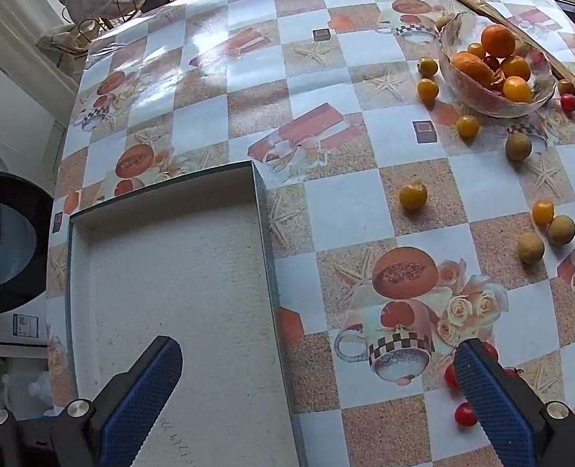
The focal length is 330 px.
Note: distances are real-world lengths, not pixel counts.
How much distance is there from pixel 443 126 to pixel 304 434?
0.299 m

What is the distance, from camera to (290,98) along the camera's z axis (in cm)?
31.5

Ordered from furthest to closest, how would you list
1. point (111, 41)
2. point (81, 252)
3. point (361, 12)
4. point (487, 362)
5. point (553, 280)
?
point (111, 41)
point (361, 12)
point (81, 252)
point (553, 280)
point (487, 362)

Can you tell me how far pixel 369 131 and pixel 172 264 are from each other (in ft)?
0.710

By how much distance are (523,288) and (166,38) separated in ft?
1.744

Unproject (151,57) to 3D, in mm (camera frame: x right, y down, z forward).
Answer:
(-198, -249, 390)

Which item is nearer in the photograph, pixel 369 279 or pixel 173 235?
pixel 369 279

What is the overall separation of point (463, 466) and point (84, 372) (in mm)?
352

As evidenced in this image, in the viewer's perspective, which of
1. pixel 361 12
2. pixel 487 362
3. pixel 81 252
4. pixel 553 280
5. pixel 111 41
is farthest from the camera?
pixel 111 41

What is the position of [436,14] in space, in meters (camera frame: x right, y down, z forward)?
(0.184, -0.286, 0.321)

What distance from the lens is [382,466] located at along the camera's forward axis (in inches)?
7.98

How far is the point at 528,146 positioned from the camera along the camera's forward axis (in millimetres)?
231

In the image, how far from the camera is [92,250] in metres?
0.311

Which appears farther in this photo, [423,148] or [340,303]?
[423,148]

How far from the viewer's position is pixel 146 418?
8.2 centimetres

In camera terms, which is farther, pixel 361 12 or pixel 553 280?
pixel 361 12

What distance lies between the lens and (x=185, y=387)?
24.7 centimetres

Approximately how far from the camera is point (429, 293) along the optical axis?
0.775 feet

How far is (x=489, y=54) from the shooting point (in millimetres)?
263

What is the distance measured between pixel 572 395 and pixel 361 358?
8.04 inches

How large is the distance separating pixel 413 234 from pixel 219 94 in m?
0.251

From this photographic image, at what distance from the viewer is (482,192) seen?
0.818 ft

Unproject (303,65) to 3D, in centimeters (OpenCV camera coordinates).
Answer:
(1.5, -18.5, 32.6)
